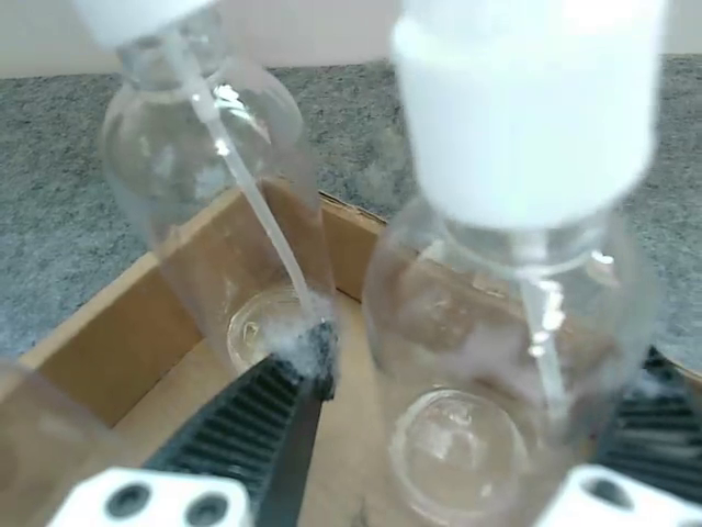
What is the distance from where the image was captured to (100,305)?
0.134 metres

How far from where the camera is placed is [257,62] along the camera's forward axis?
27.0 cm

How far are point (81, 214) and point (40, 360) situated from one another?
10.3 centimetres

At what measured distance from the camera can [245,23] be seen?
25.4 cm

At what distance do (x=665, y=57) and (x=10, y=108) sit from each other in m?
0.335

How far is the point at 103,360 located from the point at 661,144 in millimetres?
219

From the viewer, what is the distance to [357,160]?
0.214 m

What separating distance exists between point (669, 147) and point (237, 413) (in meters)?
0.198

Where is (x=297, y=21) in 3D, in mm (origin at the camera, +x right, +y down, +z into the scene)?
(-26, -122, 251)

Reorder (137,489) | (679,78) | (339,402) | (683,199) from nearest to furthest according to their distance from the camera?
(137,489) → (339,402) → (683,199) → (679,78)

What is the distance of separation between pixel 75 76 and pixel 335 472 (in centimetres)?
26.3

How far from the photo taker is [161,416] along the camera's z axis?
0.150 m

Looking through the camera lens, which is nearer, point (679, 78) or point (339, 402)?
point (339, 402)

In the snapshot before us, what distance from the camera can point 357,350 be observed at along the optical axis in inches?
6.16

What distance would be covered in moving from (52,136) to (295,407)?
8.57 inches

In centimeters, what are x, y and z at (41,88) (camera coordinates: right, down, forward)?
(-17.2, -9.7, 27.5)

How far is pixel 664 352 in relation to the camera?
0.489ft

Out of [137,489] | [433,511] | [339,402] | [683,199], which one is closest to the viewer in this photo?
[137,489]

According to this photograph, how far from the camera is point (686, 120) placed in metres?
0.209

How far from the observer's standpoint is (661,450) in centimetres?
7.3

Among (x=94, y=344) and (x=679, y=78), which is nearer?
(x=94, y=344)

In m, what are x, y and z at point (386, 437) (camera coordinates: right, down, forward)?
(0.010, 0.049, 0.138)
